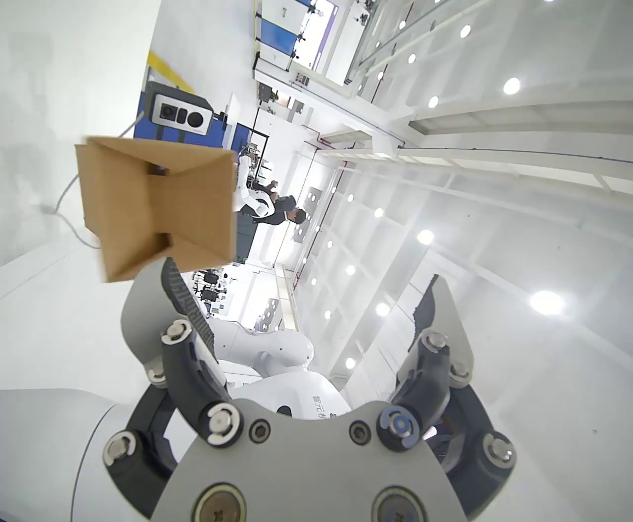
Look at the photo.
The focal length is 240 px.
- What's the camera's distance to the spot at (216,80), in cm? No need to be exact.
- 339 cm
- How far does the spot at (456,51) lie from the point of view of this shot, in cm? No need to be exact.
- 379 cm
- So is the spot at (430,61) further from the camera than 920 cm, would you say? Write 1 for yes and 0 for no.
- 0
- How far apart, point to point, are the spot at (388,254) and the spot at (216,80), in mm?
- 4407 mm
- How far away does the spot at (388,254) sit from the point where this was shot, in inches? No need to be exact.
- 205 in
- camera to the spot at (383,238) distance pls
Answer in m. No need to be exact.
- 5.39 m
